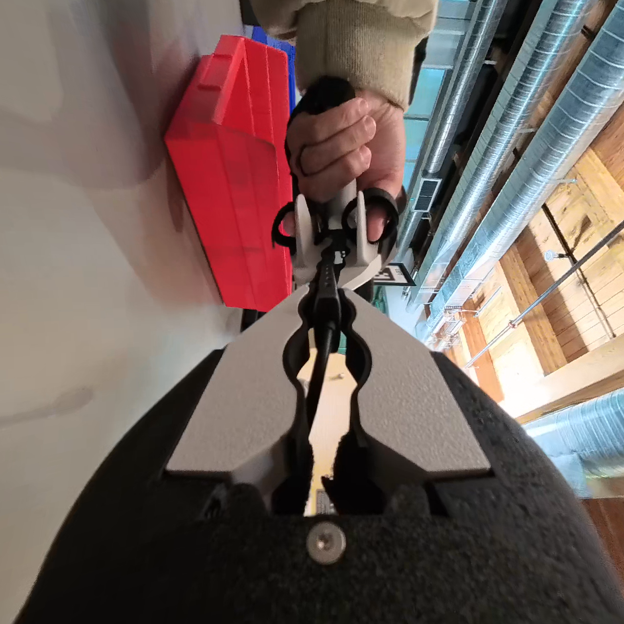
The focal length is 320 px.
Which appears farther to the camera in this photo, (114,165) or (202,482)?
(114,165)

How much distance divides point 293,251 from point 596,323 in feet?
12.037

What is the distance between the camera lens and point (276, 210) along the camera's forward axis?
350 mm

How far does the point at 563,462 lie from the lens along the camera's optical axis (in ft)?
6.850

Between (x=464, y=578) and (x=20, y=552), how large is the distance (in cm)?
20.7

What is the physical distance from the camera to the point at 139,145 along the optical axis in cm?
26.6

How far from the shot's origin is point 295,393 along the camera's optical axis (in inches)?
3.16

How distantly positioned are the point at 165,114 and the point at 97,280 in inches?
7.50

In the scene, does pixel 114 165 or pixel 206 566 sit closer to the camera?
pixel 206 566

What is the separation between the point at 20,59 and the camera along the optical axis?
161 millimetres

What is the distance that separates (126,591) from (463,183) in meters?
4.683

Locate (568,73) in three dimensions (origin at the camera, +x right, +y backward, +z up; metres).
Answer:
(2.591, -3.131, 2.393)

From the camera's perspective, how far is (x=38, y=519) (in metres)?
0.166

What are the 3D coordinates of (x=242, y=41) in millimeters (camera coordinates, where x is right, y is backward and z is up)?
(-79, -396, 319)

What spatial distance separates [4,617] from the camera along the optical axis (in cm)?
14.7

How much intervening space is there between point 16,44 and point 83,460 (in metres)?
0.214

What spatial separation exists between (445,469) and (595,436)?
2618 millimetres

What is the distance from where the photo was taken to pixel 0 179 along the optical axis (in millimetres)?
150

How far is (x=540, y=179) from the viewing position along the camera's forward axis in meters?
2.811

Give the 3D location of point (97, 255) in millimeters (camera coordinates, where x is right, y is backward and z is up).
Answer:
(-134, -213, 35)
